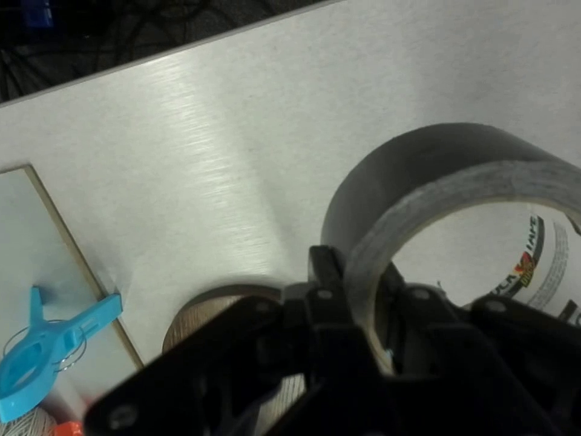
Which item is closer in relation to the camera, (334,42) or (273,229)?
(334,42)

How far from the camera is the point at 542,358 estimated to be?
10.9 centimetres

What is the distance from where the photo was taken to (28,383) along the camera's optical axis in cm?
30.6

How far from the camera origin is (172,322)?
380 mm

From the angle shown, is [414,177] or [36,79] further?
[36,79]

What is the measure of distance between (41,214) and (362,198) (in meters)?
0.31

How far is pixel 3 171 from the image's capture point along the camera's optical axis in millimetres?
340

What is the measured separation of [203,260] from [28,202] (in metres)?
0.15

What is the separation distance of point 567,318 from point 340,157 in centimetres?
17.6

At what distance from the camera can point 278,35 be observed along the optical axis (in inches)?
10.79

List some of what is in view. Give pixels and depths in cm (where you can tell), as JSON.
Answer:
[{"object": "ring", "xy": [508, 176]}, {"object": "blue clamp", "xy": [37, 363], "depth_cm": 32.1}]

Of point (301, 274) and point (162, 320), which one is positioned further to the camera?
point (162, 320)

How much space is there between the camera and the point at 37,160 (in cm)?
33.2

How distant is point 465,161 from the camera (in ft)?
0.40

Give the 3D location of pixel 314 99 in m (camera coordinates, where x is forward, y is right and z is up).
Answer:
(0.289, 0.015, 0.077)

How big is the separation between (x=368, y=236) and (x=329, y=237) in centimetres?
3.2

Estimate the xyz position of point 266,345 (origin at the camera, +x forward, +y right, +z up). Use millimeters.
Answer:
(116, -6, -33)

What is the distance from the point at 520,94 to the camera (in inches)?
10.89
